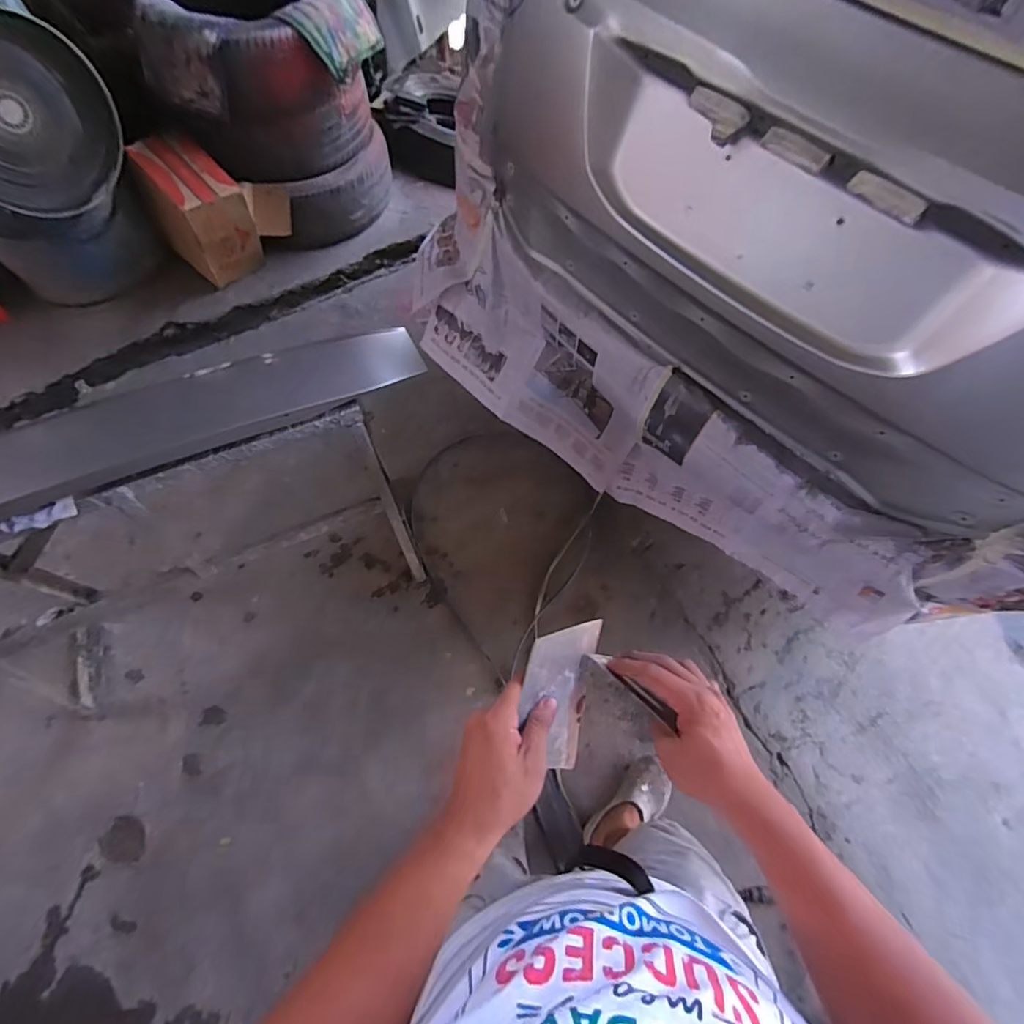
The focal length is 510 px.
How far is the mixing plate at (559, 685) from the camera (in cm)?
47.3
